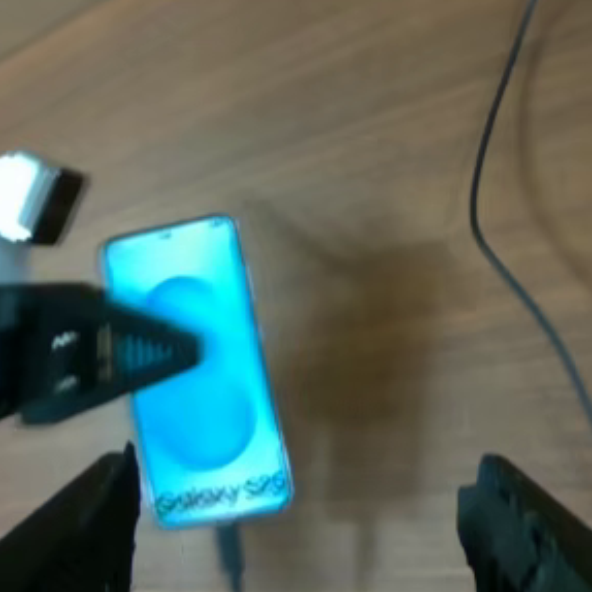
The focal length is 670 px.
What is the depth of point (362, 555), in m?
0.357
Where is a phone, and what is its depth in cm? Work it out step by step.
Position in the image: (176, 271)
Edge pixels: (167, 227), (226, 520)
Span in pixels = √((226 − 167)² + (520 − 227)²) = 299 px
True span ≈ 14.1 cm
Depth = focal length × true span ÷ span in pixels = 670 × 14.1 ÷ 299 = 31.6 cm
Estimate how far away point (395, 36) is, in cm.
44.9
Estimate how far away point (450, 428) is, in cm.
35.3
